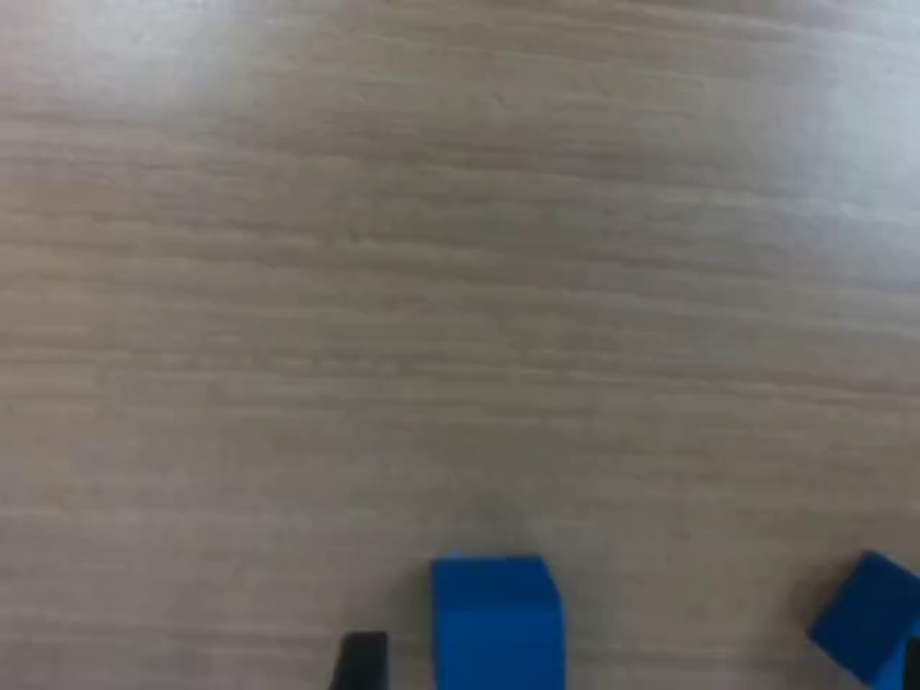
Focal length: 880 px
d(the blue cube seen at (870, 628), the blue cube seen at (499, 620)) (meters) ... 0.084
